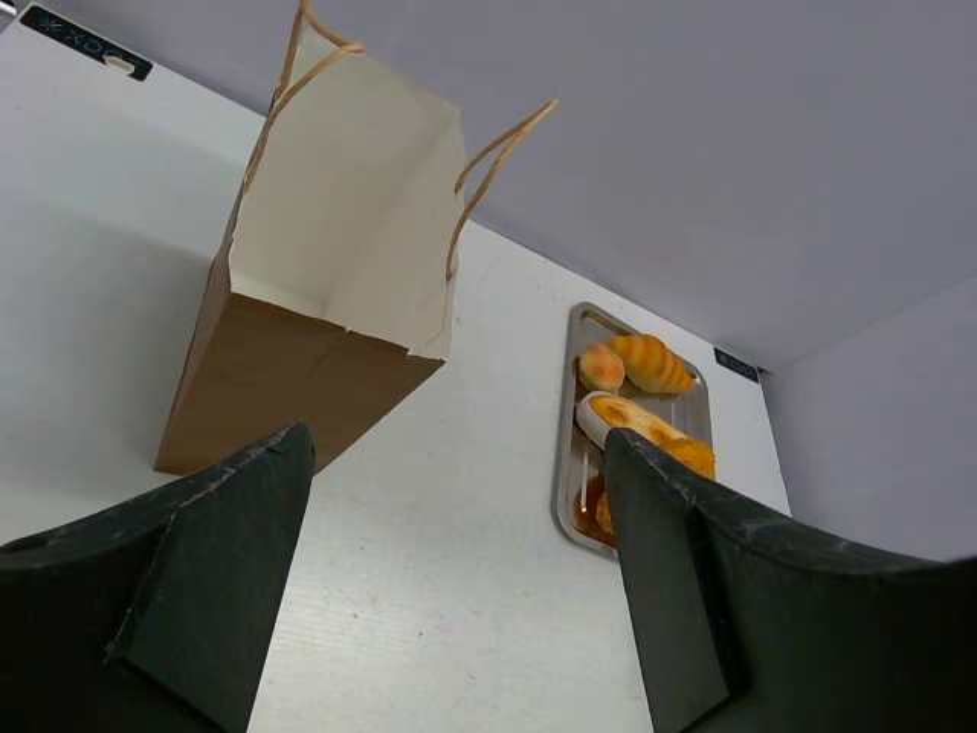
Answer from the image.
Q: Is the bag located at (283, 347) left or right of the gripper, and by how much? Reply in plain English.
A: The lateral offset of the bag located at (283, 347) from the gripper fingertips is 94 mm left.
Q: How far should the end effector advance along its axis to be level with the bag located at (283, 347)? Reply in plain English.
A: The axial distance from the jaws to the bag located at (283, 347) is 119 mm.
